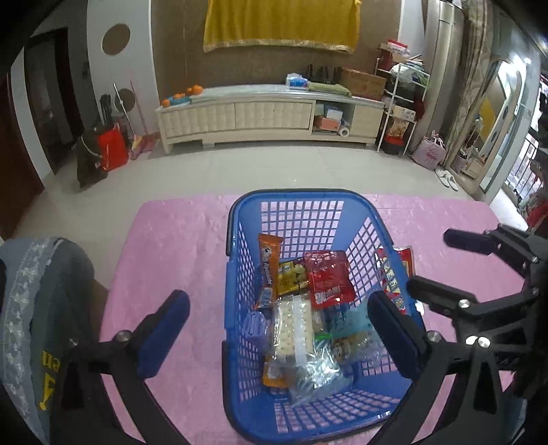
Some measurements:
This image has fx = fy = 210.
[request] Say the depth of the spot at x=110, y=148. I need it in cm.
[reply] 114.6
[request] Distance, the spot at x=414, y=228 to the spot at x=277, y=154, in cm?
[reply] 112.9
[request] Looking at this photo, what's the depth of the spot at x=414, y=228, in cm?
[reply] 39.0
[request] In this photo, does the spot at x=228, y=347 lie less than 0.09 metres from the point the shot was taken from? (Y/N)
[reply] N
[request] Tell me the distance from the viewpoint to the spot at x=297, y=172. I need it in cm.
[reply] 123.0
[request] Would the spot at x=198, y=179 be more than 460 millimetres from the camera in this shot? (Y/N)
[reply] Y
